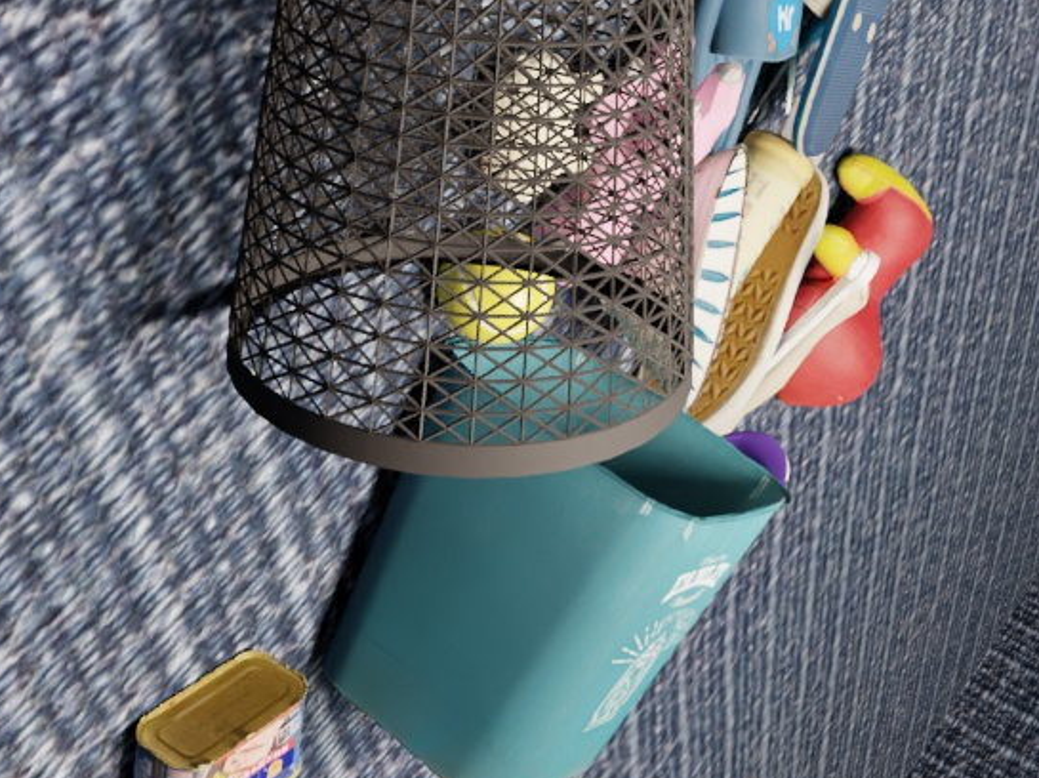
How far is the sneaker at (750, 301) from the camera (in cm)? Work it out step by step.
Opposite edges: (784, 141), (719, 435)
True span parallel to the image plane: about 22.5 cm
Apparent span = sqrt((784 - 719)^2 + (435 - 141)^2) = 301 px
Focal length: about 1750 px
Depth = focal length * true span / apparent span = 1750 * 22.5 / 301 = 130.8 cm
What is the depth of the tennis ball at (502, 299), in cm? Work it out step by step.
Opposite edges: (434, 299), (555, 299)
True span parallel to the image plane: about 6.8 cm
Apparent span = 555 - 434 = 121 px
Depth = focal length * true span / apparent span = 1750 * 6.8 / 121 = 98.3 cm
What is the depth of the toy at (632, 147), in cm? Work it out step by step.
Opposite edges: (676, 44), (586, 257)
True span parallel to the image plane: about 14.0 cm
Apparent span = sqrt((676 - 586)^2 + (257 - 44)^2) = 231 px
Depth = focal length * true span / apparent span = 1750 * 14.0 / 231 = 106.1 cm
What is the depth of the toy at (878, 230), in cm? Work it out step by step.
Opposite edges: (883, 161), (810, 407)
True span parallel to the image plane: about 21.7 cm
Apparent span = sqrt((883 - 810)^2 + (407 - 161)^2) = 257 px
Depth = focal length * true span / apparent span = 1750 * 21.7 / 257 = 147.8 cm
